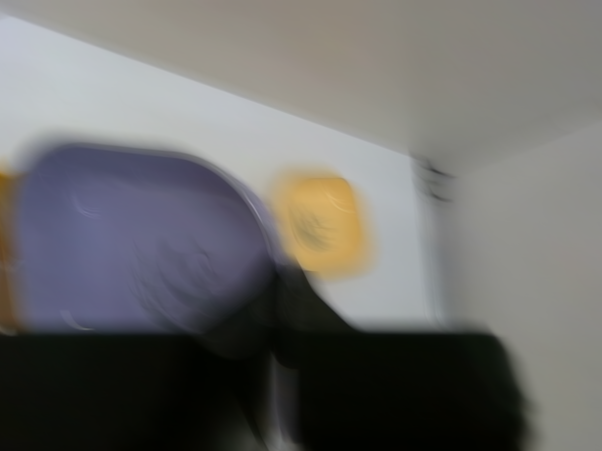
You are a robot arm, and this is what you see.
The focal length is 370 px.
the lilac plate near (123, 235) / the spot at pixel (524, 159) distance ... 67 centimeters
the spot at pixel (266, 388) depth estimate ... 9 centimeters
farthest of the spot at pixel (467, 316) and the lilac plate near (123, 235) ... the spot at pixel (467, 316)
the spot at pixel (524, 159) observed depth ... 64 centimeters
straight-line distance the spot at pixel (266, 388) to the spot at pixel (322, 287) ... 43 centimeters
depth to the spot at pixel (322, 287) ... 52 centimeters
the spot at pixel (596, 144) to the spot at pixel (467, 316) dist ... 35 centimeters
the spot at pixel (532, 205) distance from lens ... 61 centimeters
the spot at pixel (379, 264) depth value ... 59 centimeters
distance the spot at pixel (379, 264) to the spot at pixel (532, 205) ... 28 centimeters
